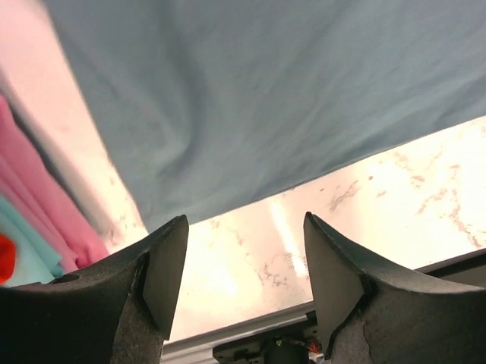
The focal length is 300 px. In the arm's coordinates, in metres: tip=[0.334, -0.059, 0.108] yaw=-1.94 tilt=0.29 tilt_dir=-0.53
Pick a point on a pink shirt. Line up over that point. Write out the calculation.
Pink shirt: pixel (45, 205)
Where the gripper would land: (238, 134)
Gap right in the image ≈ -0.145 m
Gap up in the image ≈ -0.036 m
Image right, in the arm's axes = (cos(yaw), sin(yaw)) = (cos(-1.94), sin(-1.94)) = (-0.361, -0.933)
Image up, in the arm's axes = (-sin(yaw), cos(yaw)) = (0.933, -0.361)
Move = gap right · image right + gap up · image up = -0.145 · (-0.361, -0.933) + (-0.036) · (0.933, -0.361) = (0.019, 0.148) m
New position = tip + move = (0.334, -0.059) + (0.019, 0.148) = (0.353, 0.089) m
Length of the move = √(0.019² + 0.148²) = 0.149 m
Lined up already (within 0.02 m)? 0.149 ≥ 0.02, so no
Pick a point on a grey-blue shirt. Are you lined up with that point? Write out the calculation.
Grey-blue shirt: pixel (266, 98)
Where the gripper would land: (238, 134)
Gap right in the image ≈ 0.021 m
Gap up in the image ≈ 0.029 m
Image right, in the arm's axes = (cos(yaw), sin(yaw)) = (cos(-1.94), sin(-1.94)) = (-0.361, -0.933)
Image up, in the arm's axes = (-sin(yaw), cos(yaw)) = (0.933, -0.361)
Move = gap right · image right + gap up · image up = 0.021 · (-0.361, -0.933) + 0.029 · (0.933, -0.361) = (0.019, -0.030) m
New position = tip + move = (0.334, -0.059) + (0.019, -0.030) = (0.353, -0.089) m
Length of the move = √(0.019² + (-0.030)²) = 0.036 m
Lined up (within 0.02 m)? 0.036 ≥ 0.02, so no
